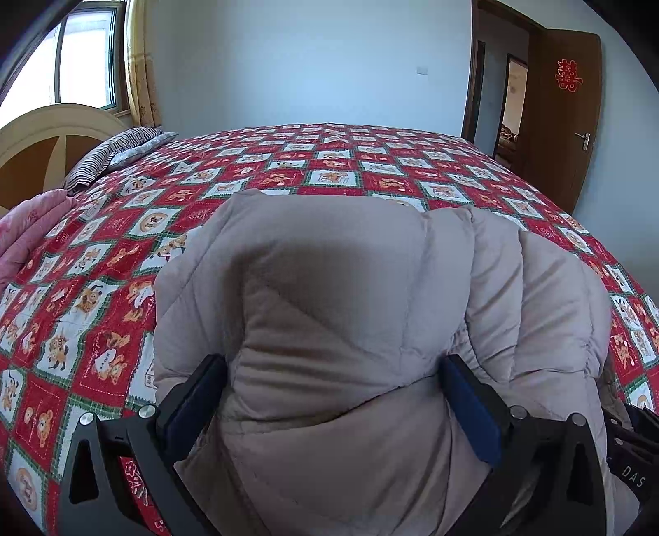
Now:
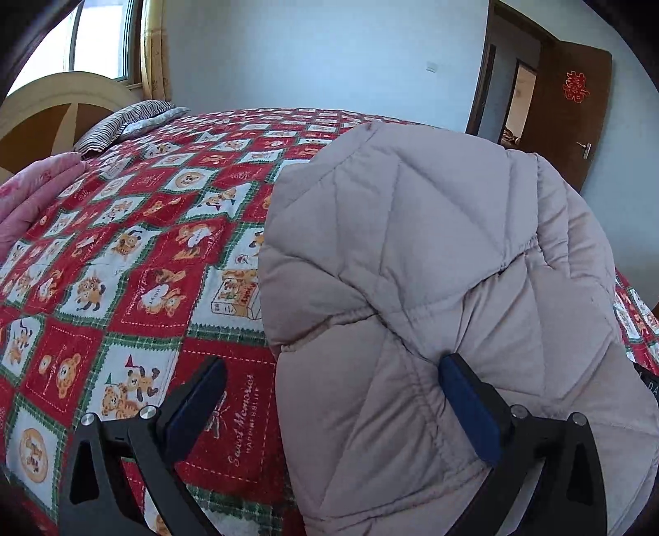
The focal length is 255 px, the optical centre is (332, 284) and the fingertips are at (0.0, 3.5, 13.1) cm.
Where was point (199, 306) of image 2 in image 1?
[136, 377]
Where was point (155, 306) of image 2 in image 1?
[104, 372]
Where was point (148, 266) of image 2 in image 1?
[101, 328]
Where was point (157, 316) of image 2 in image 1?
[105, 383]
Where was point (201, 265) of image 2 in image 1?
[140, 330]
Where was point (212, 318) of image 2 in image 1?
[144, 391]
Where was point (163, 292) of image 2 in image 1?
[111, 357]
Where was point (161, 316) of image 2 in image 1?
[108, 383]
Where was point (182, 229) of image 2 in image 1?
[132, 286]
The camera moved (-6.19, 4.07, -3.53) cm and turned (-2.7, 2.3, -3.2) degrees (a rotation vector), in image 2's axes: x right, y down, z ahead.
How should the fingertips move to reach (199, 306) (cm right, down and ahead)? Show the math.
Same point in image 1: (136, 377)
Lens distortion: too large to triangulate
Depth ≈ 18.0 cm
Right of the camera ≈ -10.4 cm
Down from the camera ≈ 1.7 cm
Offset = (right, down, depth) - fingertips = (-10.4, 1.7, 18.0) - (0.0, 3.5, 13.1) = (-10.4, -1.8, 4.9) cm
If I closed now, would that point be between the fingertips? no
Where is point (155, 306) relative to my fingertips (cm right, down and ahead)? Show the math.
Same point in image 1: (104, 372)
Lens distortion: too large to triangulate
Depth ≈ 17.4 cm
Right of the camera ≈ -14.8 cm
Down from the camera ≈ 1.8 cm
Offset = (right, down, depth) - fingertips = (-14.8, 1.8, 17.4) - (0.0, 3.5, 13.1) = (-14.8, -1.7, 4.3) cm
If I closed now, would that point be between the fingertips? no
